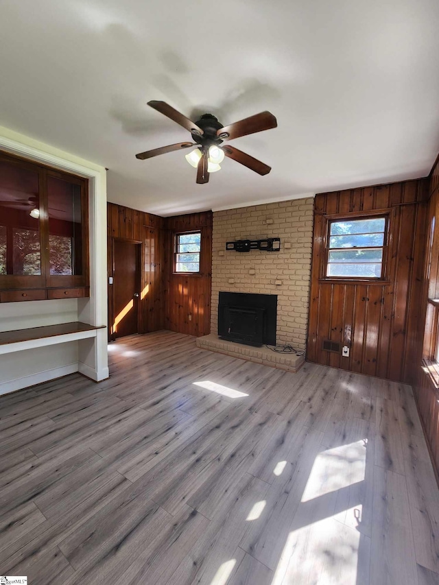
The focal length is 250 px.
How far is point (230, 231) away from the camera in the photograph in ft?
15.5

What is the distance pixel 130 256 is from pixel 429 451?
5.28 metres

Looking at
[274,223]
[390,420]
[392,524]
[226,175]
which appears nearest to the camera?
[392,524]

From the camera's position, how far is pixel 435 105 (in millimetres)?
1782

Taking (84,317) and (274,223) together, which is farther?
(274,223)

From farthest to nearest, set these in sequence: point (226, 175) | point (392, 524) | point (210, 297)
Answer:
point (210, 297) → point (226, 175) → point (392, 524)

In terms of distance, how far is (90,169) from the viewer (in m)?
2.94

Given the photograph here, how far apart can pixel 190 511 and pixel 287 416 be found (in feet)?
4.41

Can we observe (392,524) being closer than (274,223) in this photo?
Yes

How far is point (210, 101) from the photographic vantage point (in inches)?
70.0

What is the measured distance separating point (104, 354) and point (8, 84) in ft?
8.88

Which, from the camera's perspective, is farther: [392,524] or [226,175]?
[226,175]

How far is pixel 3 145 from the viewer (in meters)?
2.29

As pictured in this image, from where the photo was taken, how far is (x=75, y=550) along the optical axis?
129cm

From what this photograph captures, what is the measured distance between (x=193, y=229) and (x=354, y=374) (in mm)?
4005

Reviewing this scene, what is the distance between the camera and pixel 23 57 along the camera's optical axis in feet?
4.83

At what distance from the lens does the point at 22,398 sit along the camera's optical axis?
274cm

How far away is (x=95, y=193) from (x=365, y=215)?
11.9ft

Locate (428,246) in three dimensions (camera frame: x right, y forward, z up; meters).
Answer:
(2.43, 2.91, 0.54)

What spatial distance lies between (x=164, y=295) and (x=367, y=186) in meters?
4.53

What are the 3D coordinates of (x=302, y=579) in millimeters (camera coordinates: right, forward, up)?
(396, 1196, -1374)

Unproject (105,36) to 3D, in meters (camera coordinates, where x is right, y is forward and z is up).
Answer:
(-0.61, 1.32, 1.36)

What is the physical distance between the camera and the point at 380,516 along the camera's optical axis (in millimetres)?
1524
